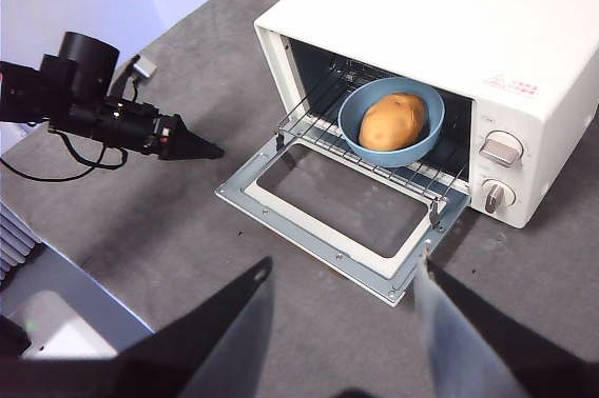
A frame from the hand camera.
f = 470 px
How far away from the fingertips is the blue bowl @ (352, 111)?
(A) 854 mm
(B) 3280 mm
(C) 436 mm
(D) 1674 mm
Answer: (C)
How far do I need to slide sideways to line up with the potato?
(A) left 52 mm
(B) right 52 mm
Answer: (B)
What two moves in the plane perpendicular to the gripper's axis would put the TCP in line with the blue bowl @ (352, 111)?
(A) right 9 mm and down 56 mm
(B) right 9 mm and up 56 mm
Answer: (A)
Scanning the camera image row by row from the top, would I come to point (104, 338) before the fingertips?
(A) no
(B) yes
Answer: (A)
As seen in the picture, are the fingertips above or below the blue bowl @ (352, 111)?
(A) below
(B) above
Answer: (A)
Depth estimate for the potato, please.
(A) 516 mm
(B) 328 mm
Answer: (A)
